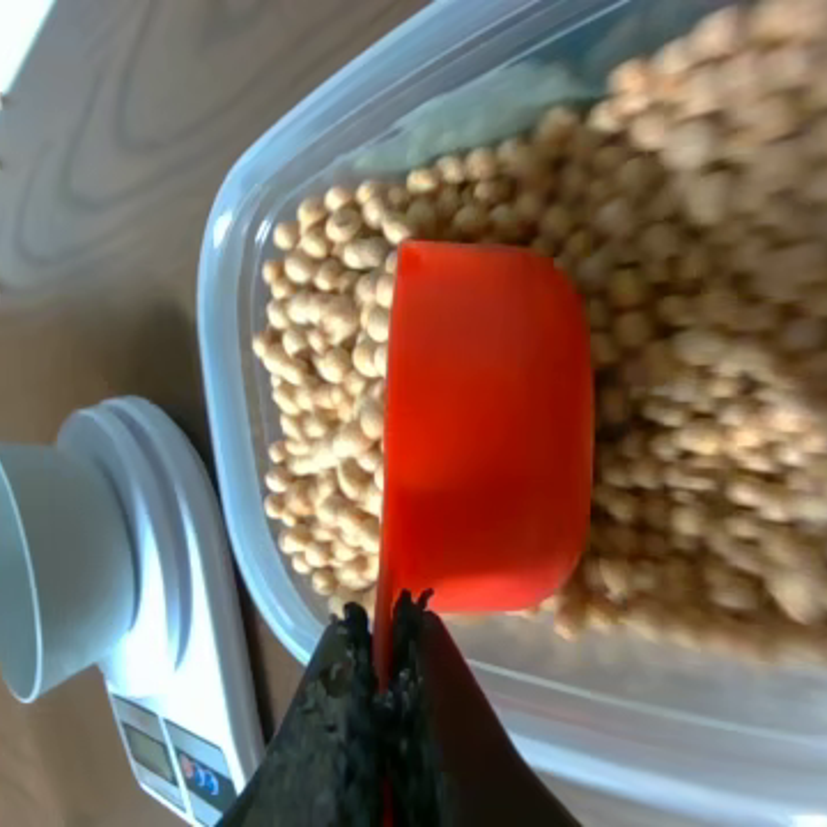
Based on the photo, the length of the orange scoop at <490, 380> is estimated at six centimetres.
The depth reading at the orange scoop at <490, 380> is ten centimetres.
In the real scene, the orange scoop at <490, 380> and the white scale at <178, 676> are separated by twenty-nine centimetres, point to point.
